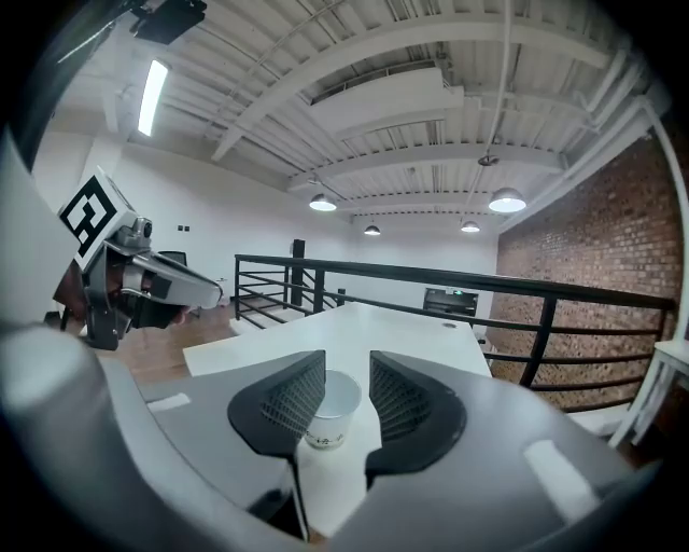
Of the spot at pixel (319, 293) and the spot at pixel (243, 208), the shallower in depth is the spot at pixel (319, 293).
Of the spot at pixel (369, 286) and the spot at pixel (306, 203), the shallower in depth is the spot at pixel (306, 203).
The camera depth at the spot at pixel (466, 242) is 15.2 ft.
The straight-line distance between the spot at pixel (466, 242) and the spot at pixel (306, 203) is 17.3 ft.
The camera is separated from the spot at pixel (313, 212) by 15.8 ft.
